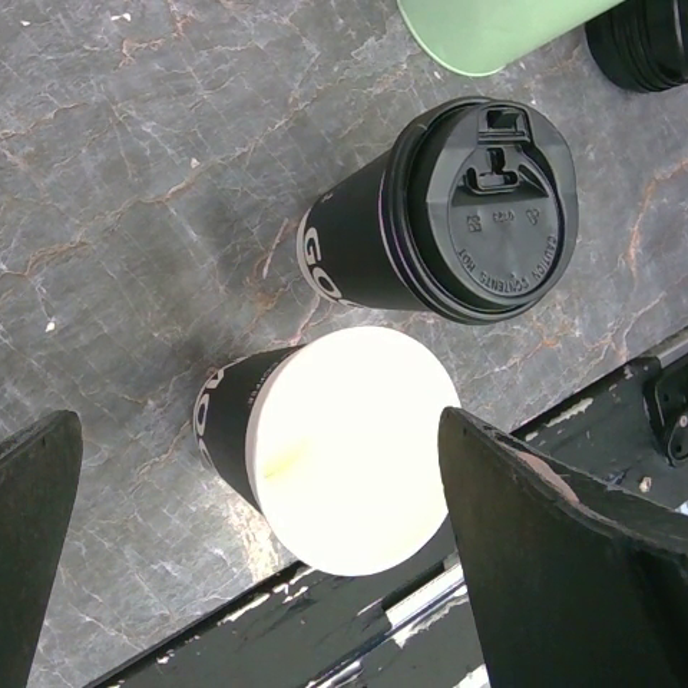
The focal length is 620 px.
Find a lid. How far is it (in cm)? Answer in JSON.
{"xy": [493, 168], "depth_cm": 23.9}
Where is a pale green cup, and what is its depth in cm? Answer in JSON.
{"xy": [476, 35], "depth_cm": 34.1}
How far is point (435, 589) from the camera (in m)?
0.366
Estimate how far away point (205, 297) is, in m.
0.310
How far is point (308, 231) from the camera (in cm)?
31.3
